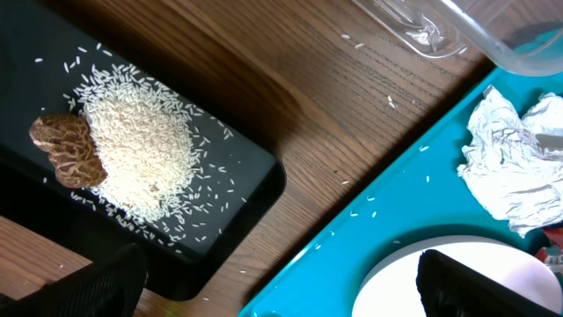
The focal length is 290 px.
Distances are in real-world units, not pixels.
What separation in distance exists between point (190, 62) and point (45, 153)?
0.17 m

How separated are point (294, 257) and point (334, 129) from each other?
129 mm

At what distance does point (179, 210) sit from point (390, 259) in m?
0.20

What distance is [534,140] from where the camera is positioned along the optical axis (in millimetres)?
194

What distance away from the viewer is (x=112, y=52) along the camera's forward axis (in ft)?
0.71

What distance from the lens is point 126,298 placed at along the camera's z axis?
0.09m

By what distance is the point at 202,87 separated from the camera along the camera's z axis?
0.22 meters

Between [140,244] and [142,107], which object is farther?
[140,244]

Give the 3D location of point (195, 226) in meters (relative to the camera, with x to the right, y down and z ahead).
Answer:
(-0.085, 0.066, 0.280)

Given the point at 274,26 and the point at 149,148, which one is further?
the point at 149,148

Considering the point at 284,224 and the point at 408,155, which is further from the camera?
the point at 284,224

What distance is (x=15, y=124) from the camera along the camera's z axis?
248 mm

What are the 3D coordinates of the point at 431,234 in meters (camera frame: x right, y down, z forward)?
(0.137, 0.069, 0.260)

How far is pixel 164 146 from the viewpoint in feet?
0.79

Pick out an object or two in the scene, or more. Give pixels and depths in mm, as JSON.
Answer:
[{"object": "wooden table", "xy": [299, 97], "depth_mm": 221}, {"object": "black tray", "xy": [220, 176], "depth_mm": 253}, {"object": "napkin", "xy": [509, 163], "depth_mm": 199}]

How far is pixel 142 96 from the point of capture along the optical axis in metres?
0.23

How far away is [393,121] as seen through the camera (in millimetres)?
223

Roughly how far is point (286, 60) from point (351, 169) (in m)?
0.10
